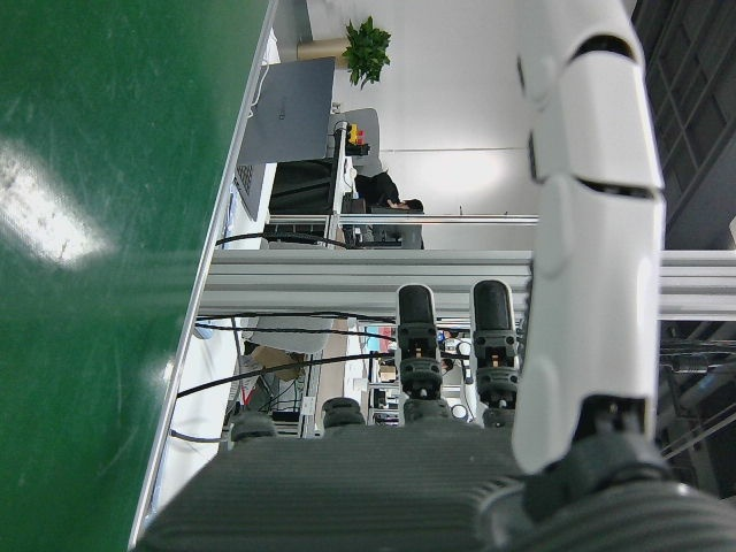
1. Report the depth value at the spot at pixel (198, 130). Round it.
~36 cm
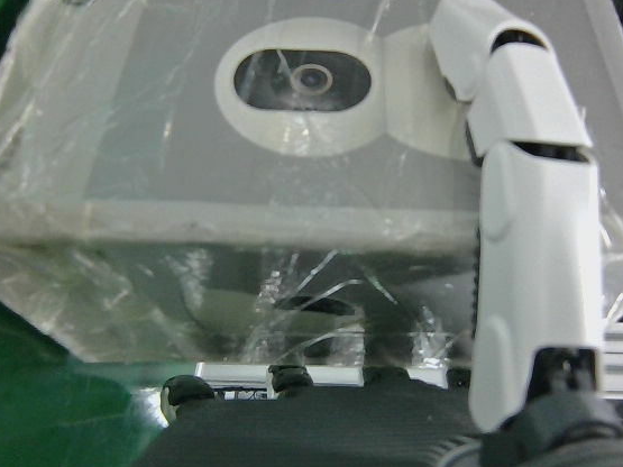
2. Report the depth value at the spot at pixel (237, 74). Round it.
~18 cm
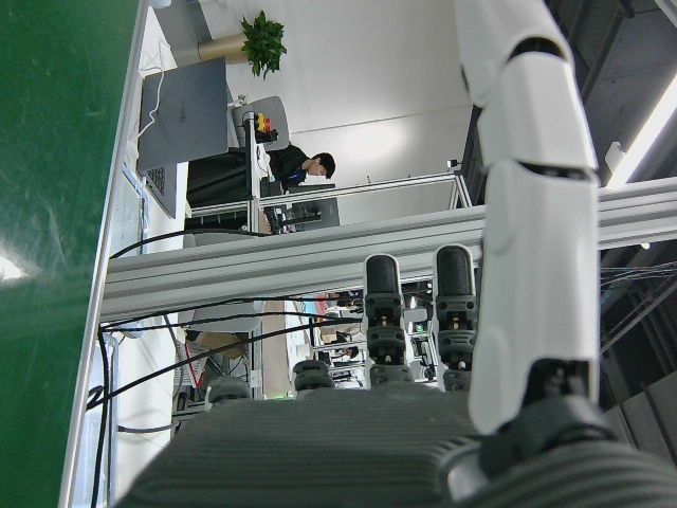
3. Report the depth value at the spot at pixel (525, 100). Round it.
~10 cm
